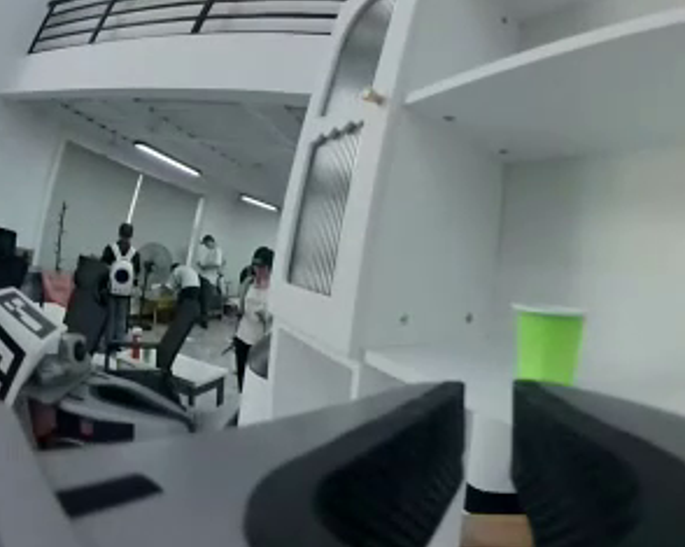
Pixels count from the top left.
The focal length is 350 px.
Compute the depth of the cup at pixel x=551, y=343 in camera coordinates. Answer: 0.268 metres.
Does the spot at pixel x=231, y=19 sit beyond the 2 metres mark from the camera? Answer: Yes.
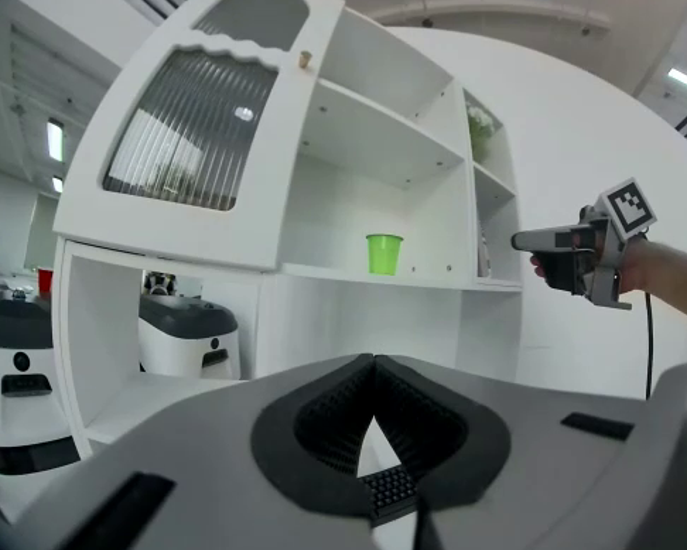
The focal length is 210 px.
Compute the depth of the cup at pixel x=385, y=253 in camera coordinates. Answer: 0.391 metres.
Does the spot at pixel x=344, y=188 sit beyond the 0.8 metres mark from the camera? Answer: No.
